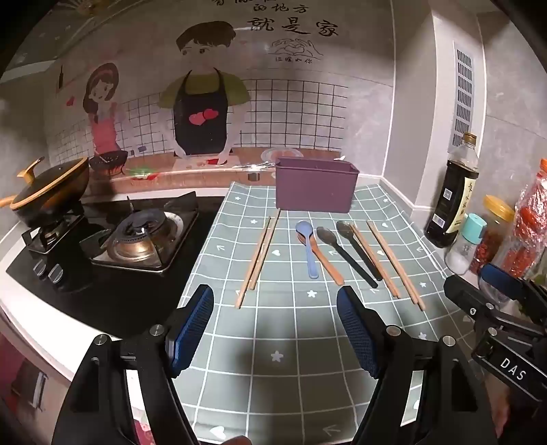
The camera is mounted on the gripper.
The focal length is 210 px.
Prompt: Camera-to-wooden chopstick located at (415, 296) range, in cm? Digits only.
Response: 26.1

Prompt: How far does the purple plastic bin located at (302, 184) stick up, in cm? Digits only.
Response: 10.1

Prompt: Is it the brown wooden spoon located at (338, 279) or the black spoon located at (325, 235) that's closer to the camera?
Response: brown wooden spoon

